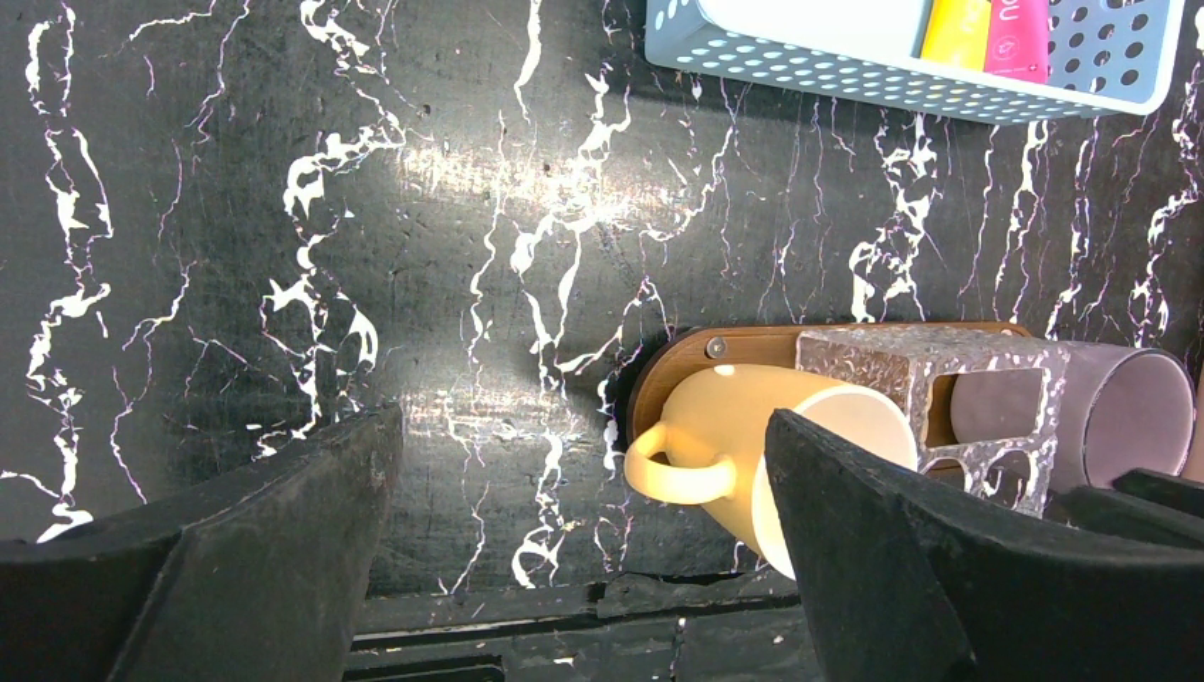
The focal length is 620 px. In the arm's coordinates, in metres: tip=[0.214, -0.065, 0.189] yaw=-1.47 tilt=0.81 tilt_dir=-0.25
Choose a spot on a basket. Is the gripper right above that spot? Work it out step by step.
Basket: pixel (746, 41)
Going straight down, the gripper lands at: (468, 341)
Error right in the picture: about 0.112 m
Error up in the picture: about 0.136 m
Picture right, in the arm's axes = (cos(yaw), sin(yaw)) = (cos(-1.47), sin(-1.47)) = (0.101, -0.995)
Picture up, in the arm's axes = (-sin(yaw), cos(yaw)) = (0.995, 0.101)
Move = error right * picture right + error up * picture up = 0.112 * (0.101, -0.995) + 0.136 * (0.995, 0.101) = (0.147, -0.098) m
Goal = tip + move = (0.214, -0.065) + (0.147, -0.098) = (0.361, -0.163) m
Length of the move = sqrt(0.147^2 + (-0.098)^2) = 0.177 m
Lined up (within 0.02 m)? 0.177 >= 0.02, so no
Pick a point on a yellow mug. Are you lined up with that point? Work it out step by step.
Yellow mug: pixel (709, 432)
Going straight down, the gripper lands at: (468, 341)
Error right in the picture: about 0.084 m
Error up in the picture: about -0.032 m
Picture right, in the arm's axes = (cos(yaw), sin(yaw)) = (cos(-1.47), sin(-1.47)) = (0.101, -0.995)
Picture up, in the arm's axes = (-sin(yaw), cos(yaw)) = (0.995, 0.101)
Move = error right * picture right + error up * picture up = 0.084 * (0.101, -0.995) + (-0.032) * (0.995, 0.101) = (-0.023, -0.087) m
Goal = tip + move = (0.214, -0.065) + (-0.023, -0.087) = (0.191, -0.152) m
Length of the move = sqrt((-0.023)^2 + (-0.087)^2) = 0.090 m
Lined up (within 0.02 m)? 0.090 >= 0.02, so no
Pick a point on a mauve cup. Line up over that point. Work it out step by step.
Mauve cup: pixel (1126, 415)
Going straight down, the gripper lands at: (468, 341)
Error right in the picture: about 0.369 m
Error up in the picture: about -0.047 m
Picture right, in the arm's axes = (cos(yaw), sin(yaw)) = (cos(-1.47), sin(-1.47)) = (0.101, -0.995)
Picture up, in the arm's axes = (-sin(yaw), cos(yaw)) = (0.995, 0.101)
Move = error right * picture right + error up * picture up = 0.369 * (0.101, -0.995) + (-0.047) * (0.995, 0.101) = (-0.009, -0.372) m
Goal = tip + move = (0.214, -0.065) + (-0.009, -0.372) = (0.205, -0.437) m
Length of the move = sqrt((-0.009)^2 + (-0.372)^2) = 0.372 m
Lined up before moving (within 0.02 m)? 0.372 >= 0.02, so no
